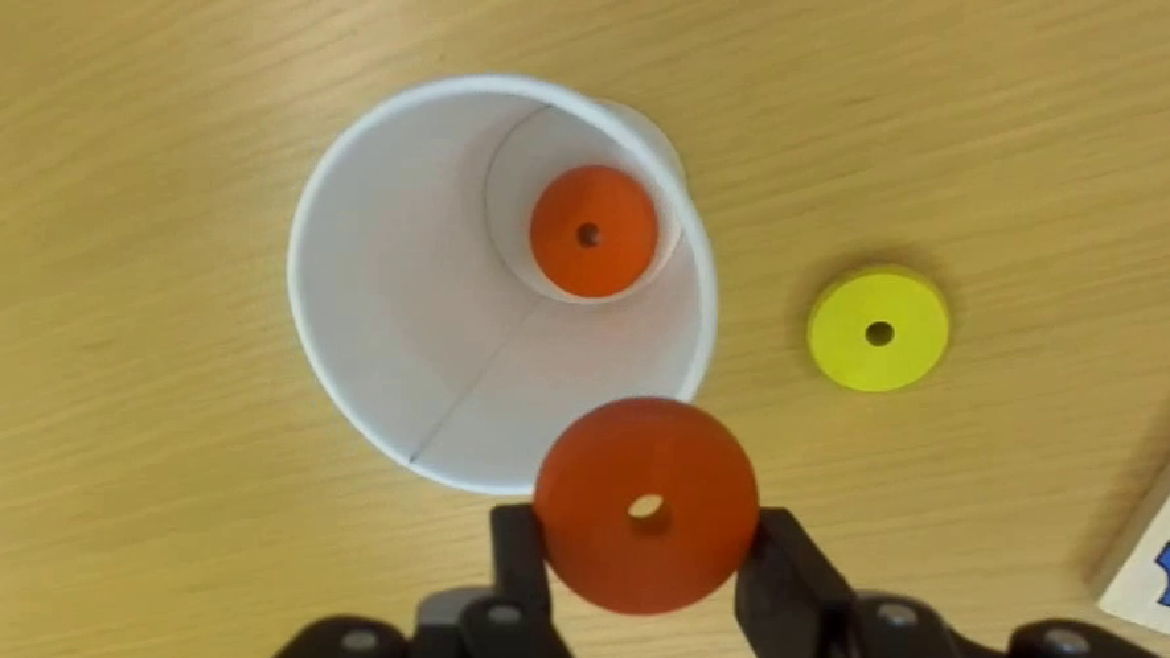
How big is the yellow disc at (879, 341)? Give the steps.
True size: about 3.6 cm
Opposite edges: (879, 266), (879, 391)
Size in the image = 391 - 266 = 125 px
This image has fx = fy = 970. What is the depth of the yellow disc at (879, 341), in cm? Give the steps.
Depth = focal length * true size / size in the image = 970 * 3.6 / 125 = 27.9 cm
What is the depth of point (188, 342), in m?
0.356
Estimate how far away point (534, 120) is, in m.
0.278
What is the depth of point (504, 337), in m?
0.273
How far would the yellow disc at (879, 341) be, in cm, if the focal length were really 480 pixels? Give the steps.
Depth = focal length * true size / size in the image = 480 * 3.6 / 125 = 13.8 cm
